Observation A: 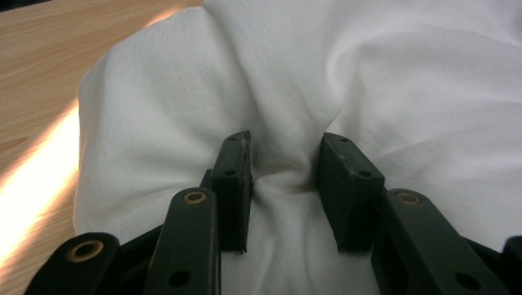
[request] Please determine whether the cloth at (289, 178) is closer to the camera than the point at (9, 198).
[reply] yes
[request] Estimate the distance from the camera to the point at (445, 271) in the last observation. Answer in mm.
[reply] 47
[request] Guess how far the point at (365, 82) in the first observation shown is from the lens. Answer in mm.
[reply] 115
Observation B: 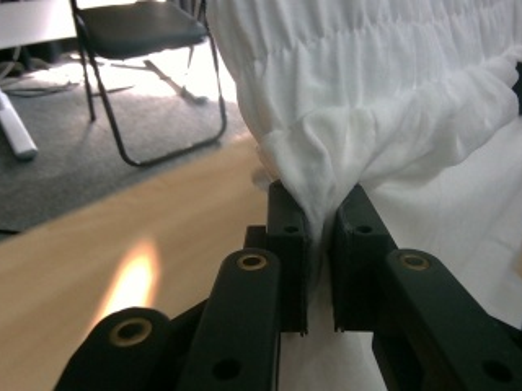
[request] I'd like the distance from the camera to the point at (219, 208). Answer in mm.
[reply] 401
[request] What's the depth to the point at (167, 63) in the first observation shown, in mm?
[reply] 103
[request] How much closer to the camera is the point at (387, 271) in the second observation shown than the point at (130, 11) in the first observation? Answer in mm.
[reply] 200
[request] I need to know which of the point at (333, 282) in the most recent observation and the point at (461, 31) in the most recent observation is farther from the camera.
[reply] point at (461, 31) in the most recent observation
